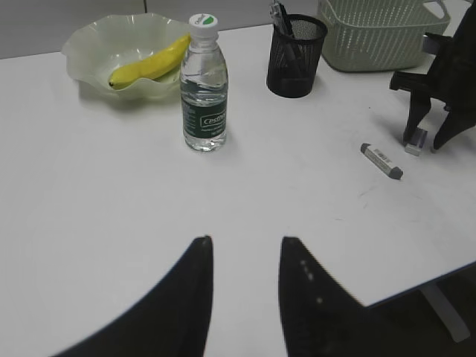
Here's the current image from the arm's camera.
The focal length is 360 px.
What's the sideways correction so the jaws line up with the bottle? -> 4.3 centimetres to the left
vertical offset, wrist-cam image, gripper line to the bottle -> 2.3 centimetres up
